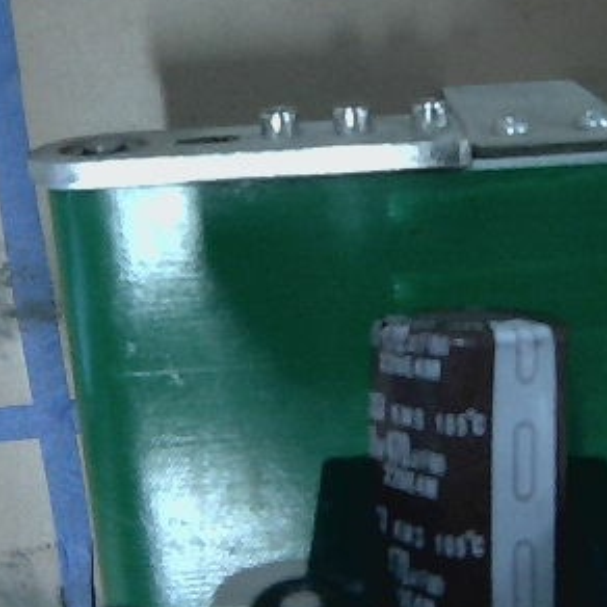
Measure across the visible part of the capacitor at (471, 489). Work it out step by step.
Physical span: about 2.7 cm
Endpoints: (375, 489), (562, 489)
Span in the image = 562 - 375 = 187 px
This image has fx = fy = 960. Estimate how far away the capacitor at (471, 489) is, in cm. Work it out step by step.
Distance from the camera = focal length * physical span / span in the image = 960 * 2.7 / 187 = 13.9 cm
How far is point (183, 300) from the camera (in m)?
0.187
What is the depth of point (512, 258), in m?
0.188
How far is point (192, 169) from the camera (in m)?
0.179
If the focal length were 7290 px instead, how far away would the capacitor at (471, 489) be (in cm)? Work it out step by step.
Distance from the camera = focal length * physical span / span in the image = 7290 * 2.7 / 187 = 105.3 cm
